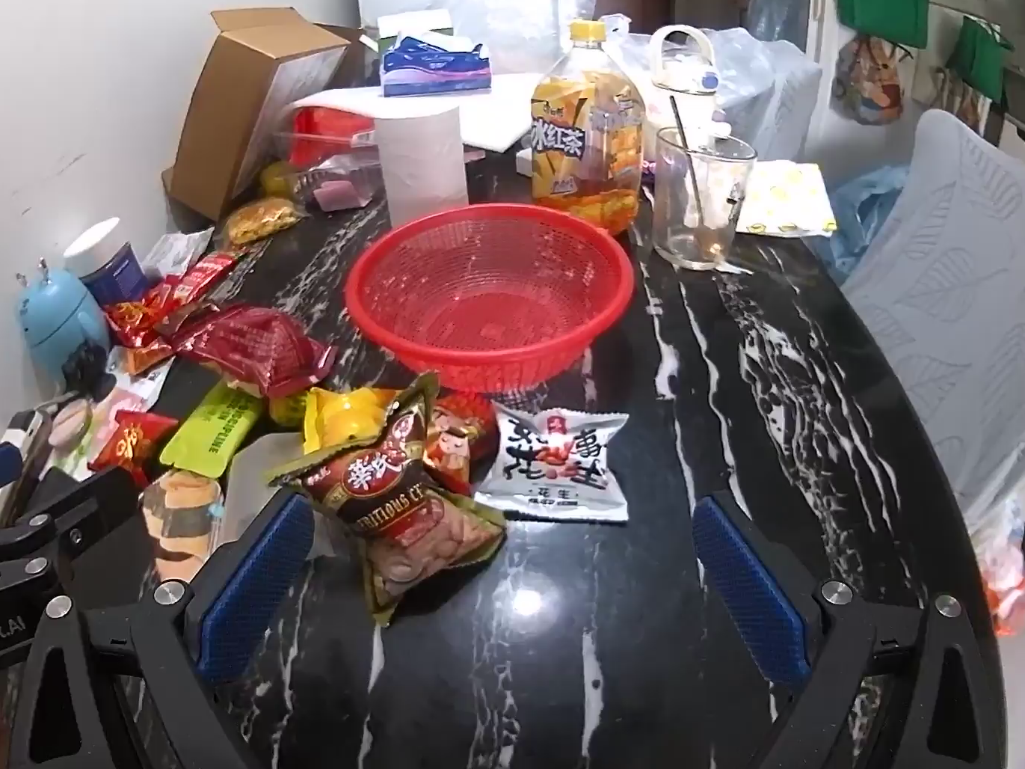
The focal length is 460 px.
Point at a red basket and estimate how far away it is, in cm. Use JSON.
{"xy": [491, 298], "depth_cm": 35.5}
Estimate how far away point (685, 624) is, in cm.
17.5
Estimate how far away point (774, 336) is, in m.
0.310
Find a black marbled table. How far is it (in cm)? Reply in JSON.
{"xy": [700, 372], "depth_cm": 28.8}
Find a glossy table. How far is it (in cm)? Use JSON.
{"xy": [528, 601], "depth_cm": 19.1}
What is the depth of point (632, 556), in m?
0.204
